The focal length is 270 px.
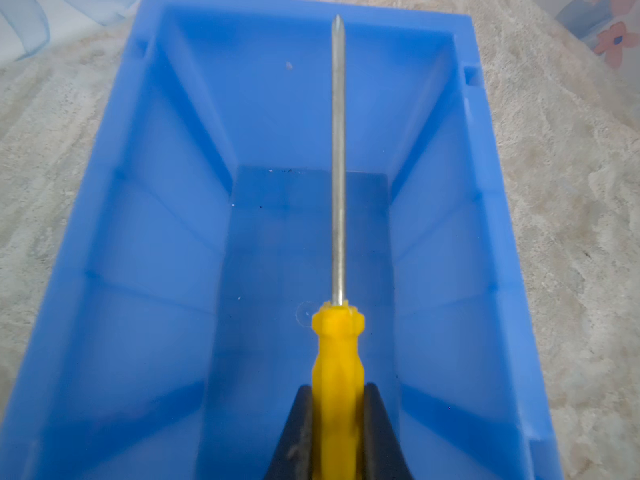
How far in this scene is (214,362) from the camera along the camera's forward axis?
181mm

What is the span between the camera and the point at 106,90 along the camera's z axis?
0.25 metres

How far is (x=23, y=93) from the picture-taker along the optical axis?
0.25 meters

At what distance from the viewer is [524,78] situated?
268 millimetres

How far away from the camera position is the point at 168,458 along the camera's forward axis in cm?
13.3

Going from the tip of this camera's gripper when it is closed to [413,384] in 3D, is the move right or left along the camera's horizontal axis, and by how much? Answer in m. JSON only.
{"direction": "right", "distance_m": 0.050}

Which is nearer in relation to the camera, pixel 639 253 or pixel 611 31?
pixel 639 253

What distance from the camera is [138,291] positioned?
11.2 cm

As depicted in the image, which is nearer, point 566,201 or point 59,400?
point 59,400

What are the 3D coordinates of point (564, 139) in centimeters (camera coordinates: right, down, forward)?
(23.5, -9.0, 24.5)

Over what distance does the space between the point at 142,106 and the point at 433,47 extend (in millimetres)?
134

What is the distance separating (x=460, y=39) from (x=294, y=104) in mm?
92

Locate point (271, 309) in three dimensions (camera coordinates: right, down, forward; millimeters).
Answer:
(-34, 46, 192)

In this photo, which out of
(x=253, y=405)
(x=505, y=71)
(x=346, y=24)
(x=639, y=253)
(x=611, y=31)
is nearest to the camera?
(x=346, y=24)

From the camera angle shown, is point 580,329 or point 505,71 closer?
point 580,329

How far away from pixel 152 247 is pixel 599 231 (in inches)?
12.90

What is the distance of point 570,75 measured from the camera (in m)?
0.27

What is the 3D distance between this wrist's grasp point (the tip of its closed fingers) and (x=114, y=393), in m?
0.08

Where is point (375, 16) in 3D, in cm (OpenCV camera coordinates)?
(2.7, -9.9, 12.7)

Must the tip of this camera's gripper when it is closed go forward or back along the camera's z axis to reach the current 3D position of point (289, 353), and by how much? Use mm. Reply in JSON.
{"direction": "forward", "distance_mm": 90}

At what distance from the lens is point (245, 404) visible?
0.572 ft

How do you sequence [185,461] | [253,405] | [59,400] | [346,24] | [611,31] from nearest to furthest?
[59,400] → [346,24] → [185,461] → [253,405] → [611,31]

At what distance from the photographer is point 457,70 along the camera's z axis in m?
0.12

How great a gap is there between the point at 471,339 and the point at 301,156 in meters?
0.16

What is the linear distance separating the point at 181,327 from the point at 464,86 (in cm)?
17.4

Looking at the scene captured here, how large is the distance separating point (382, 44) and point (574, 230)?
0.726 feet

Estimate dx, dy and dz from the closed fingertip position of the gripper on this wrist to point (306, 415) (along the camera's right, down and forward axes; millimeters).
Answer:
(-9, -7, -19)
